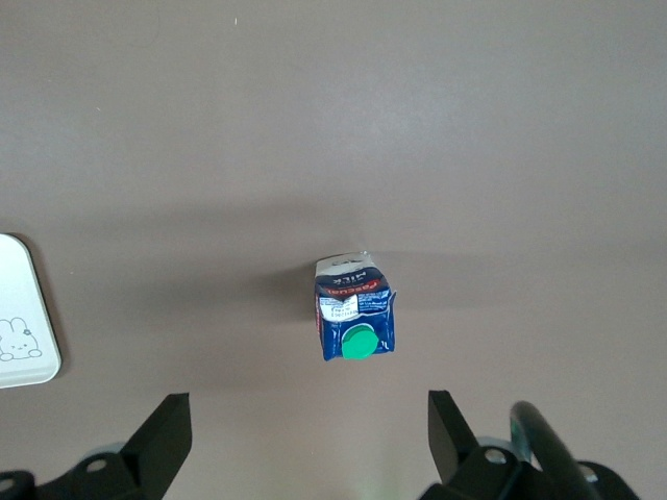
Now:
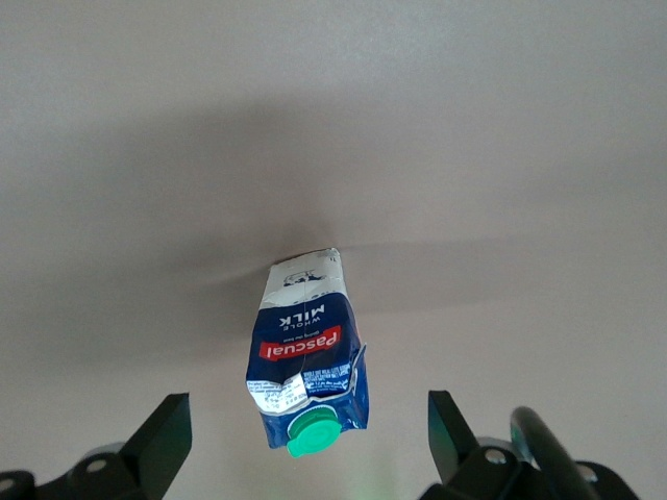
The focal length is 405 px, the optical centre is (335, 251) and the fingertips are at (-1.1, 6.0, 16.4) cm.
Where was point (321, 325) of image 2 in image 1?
[364, 280]
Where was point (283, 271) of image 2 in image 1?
[329, 261]
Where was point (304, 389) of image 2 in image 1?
[357, 307]
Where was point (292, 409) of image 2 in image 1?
[348, 319]
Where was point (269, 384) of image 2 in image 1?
[334, 300]
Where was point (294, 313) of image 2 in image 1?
[343, 277]
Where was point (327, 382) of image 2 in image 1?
[373, 303]
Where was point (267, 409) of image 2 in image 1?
[331, 318]
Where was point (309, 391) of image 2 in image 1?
[359, 309]
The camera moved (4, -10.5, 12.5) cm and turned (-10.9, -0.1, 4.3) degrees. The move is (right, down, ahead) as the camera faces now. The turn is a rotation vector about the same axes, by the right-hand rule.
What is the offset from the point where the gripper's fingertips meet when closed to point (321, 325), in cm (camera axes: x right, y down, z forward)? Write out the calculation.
Match in image 1: (364, 280)
Lens distortion: small
With the camera's turn undone = (364, 280) rotated by (10.9, 0.1, -4.3) degrees = (364, 200)
Parallax in y = 200 - 325 = -125 px
Pixels from centre = 200 - 251 = -51 px
Depth = (focal length · move down - pixels from centre · move ahead) / parallax = (405 · (-10.5) - (-51) · 12.5) / (-125) = (-4252.5 - (-637.5)) / (-125) = -3615 / (-125) = 28.9 cm
Right of the camera = (x - centre x) · depth / focal length = (321 - 335) · 28.9 / 405 = -1.0 cm
Down from the camera = (y - centre y) · depth / focal length = (325 - 251) · 28.9 / 405 = 5.3 cm
Offset = (right, down, depth) - fingertips = (-1.0, 5.3, 28.9) - (-1.1, 6.0, 16.4) = (0.1, -0.7, 12.5) cm
Would the fingertips close on that exact spot? no
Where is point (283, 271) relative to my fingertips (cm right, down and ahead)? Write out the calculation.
Match in image 1: (329, 261)
Lens distortion: small
With the camera's turn undone = (329, 261) rotated by (10.9, 0.1, -4.3) degrees = (327, 184)
Parallax in y = 184 - 271 = -87 px
Pixels from centre = 184 - 251 = -67 px
Depth = (focal length · move down - pixels from centre · move ahead) / parallax = (405 · (-10.5) - (-67) · 12.5) / (-87) = (-4252.5 - (-837.5)) / (-87) = -3415 / (-87) = 39.3 cm
Right of the camera = (x - centre x) · depth / focal length = (283 - 335) · 39.3 / 405 = -5.0 cm
Down from the camera = (y - centre y) · depth / focal length = (271 - 251) · 39.3 / 405 = 1.9 cm
Offset = (right, down, depth) - fingertips = (-5.0, 1.9, 39.3) - (-1.1, 6.0, 16.4) = (-3.9, -4.1, 22.9) cm
Would the fingertips close on that exact spot? no
